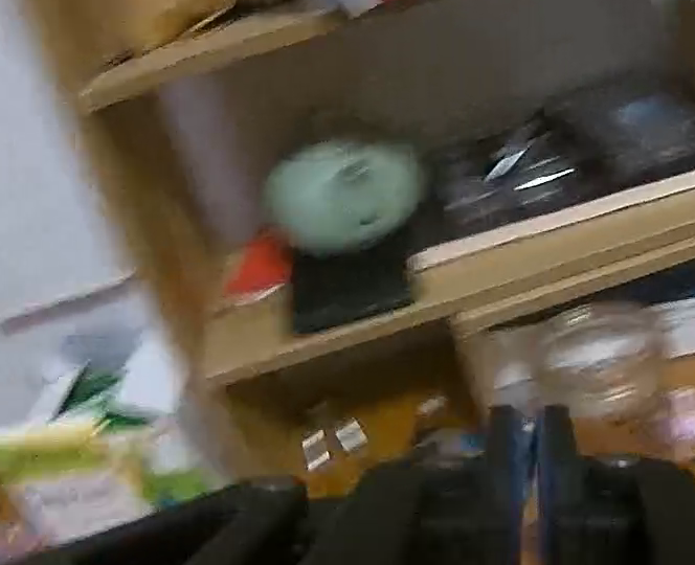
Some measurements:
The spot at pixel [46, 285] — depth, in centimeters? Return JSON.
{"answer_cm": 58.6}

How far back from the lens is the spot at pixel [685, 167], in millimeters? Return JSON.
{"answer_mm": 410}

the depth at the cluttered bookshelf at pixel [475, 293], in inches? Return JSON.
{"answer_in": 15.6}

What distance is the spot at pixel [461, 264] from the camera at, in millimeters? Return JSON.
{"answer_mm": 412}

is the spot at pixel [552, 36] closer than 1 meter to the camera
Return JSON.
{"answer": true}

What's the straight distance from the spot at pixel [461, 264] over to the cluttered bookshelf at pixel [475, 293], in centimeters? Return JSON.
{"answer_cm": 2.3}

